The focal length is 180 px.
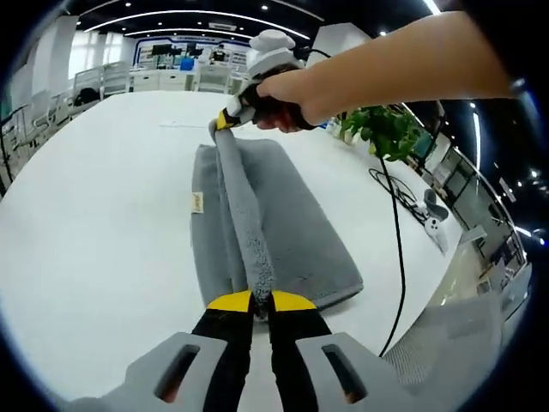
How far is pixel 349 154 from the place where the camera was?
664 mm

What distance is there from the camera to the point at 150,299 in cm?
12.9

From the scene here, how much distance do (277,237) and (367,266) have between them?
0.161 m

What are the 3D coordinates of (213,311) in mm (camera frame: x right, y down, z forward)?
(-27, 50, 77)

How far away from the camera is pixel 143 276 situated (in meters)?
0.142

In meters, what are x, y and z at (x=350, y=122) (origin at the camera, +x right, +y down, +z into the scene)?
(0.334, -0.353, 0.623)

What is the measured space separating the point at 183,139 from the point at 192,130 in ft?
0.194

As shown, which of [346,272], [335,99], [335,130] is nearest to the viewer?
[335,99]

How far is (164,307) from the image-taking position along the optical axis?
13.0cm

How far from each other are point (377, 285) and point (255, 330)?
0.642 feet

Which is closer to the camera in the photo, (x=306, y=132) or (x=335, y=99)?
(x=335, y=99)

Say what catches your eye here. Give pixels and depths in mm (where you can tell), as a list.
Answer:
- white controller [432, 225]
- grey towel [292, 224]: 233 mm
- black cable [401, 257]
- potted plant [382, 134]: 547 mm
- white table [94, 224]

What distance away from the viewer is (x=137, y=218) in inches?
7.31

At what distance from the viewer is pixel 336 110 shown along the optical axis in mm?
161

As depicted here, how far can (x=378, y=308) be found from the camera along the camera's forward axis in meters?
0.193

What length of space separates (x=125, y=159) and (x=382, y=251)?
0.509 m

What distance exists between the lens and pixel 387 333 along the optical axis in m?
0.164

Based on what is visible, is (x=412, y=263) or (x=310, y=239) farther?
(x=412, y=263)
